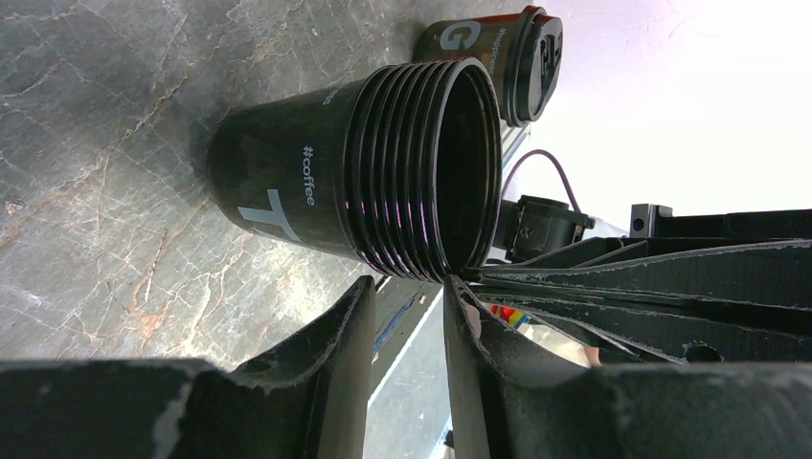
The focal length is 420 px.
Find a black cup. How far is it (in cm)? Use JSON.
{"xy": [356, 164], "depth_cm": 14.0}
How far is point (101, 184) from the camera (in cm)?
16.4
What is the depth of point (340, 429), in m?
0.078
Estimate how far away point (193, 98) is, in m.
0.188
